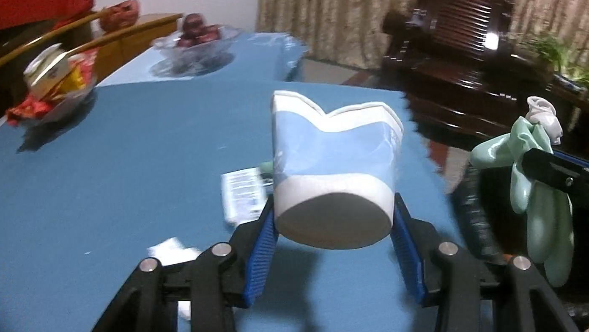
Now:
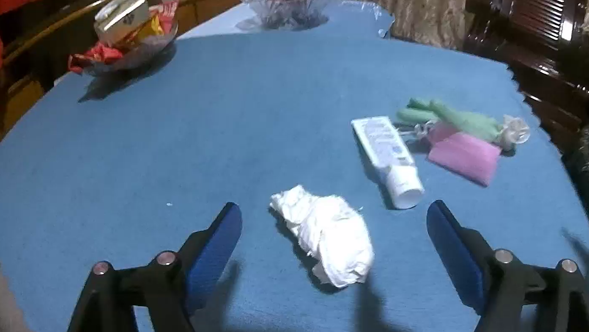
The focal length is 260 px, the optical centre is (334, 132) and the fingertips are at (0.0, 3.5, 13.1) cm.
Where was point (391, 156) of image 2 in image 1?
[246, 210]
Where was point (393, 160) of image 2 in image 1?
[246, 214]
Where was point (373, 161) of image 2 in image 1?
[230, 214]
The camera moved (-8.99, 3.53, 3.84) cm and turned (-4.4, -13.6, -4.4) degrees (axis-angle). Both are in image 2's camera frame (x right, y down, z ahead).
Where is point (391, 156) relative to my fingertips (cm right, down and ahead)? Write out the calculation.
In image 1: (246, 210)
Lens distortion: too large to triangulate
Depth ≈ 24.6 cm
Right of the camera ≈ 5.6 cm
Down from the camera ≈ 2.4 cm
Offset = (right, down, depth) - fingertips = (5.6, 2.4, 24.6) - (0.0, 3.5, 13.1) = (5.6, -1.1, 11.5) cm
Between the fingers? no
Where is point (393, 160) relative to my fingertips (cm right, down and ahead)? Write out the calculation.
In image 1: (246, 214)
Lens distortion: too large to triangulate
Depth ≈ 24.0 cm
Right of the camera ≈ 5.7 cm
Down from the camera ≈ 2.7 cm
Offset = (right, down, depth) - fingertips = (5.7, 2.7, 24.0) - (0.0, 3.5, 13.1) = (5.7, -0.8, 10.9) cm
Between the fingers? no
